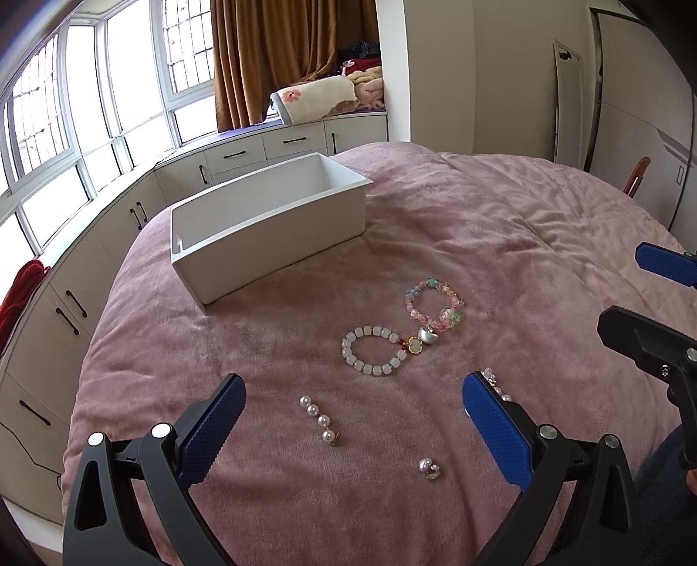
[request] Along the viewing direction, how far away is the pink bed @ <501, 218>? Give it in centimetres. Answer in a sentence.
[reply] The distance between the lens and the pink bed @ <501, 218> is 35.2 centimetres.
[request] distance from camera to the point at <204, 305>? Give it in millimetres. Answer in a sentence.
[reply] The camera is separated from the point at <204, 305> by 344 millimetres.
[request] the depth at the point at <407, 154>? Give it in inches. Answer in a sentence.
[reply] Along the camera's viewing axis, the point at <407, 154> is 21.0 inches out.
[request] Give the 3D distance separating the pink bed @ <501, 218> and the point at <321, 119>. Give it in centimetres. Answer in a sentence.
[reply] The segment joining the pink bed @ <501, 218> and the point at <321, 119> has a length of 130.1 centimetres.
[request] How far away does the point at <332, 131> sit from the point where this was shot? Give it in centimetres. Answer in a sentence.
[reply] The z-distance from the camera to the point at <332, 131> is 130.1 centimetres.
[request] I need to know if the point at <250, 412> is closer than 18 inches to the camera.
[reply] Yes
